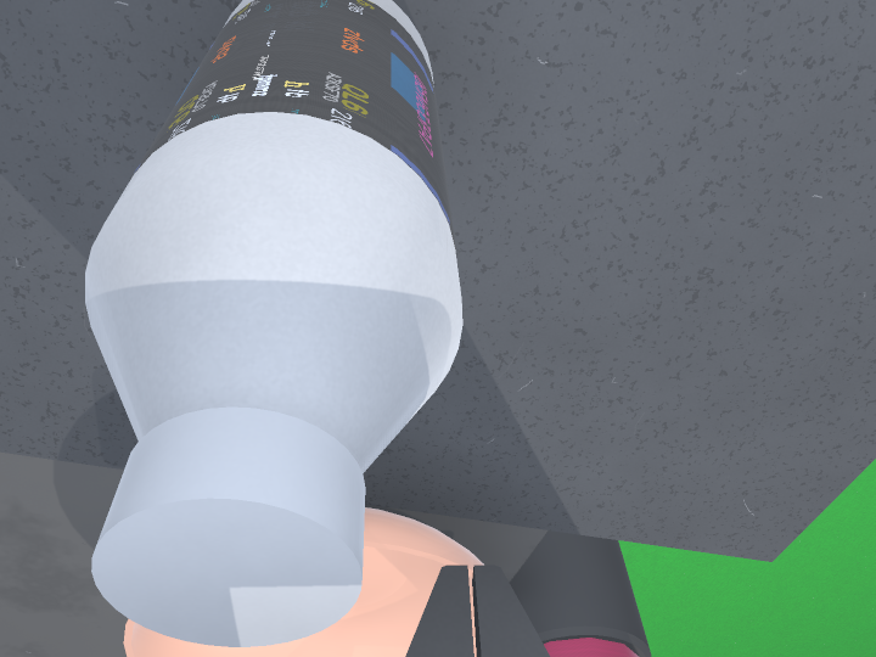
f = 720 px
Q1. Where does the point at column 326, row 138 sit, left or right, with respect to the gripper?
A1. left

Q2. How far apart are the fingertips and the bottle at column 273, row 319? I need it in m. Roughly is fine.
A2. 0.06 metres

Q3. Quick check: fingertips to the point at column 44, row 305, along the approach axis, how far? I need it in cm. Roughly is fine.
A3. 13 centimetres

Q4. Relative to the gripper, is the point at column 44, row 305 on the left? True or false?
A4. true

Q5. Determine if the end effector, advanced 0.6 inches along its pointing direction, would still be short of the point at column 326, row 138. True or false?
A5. true

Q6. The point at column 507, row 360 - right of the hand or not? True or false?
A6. true

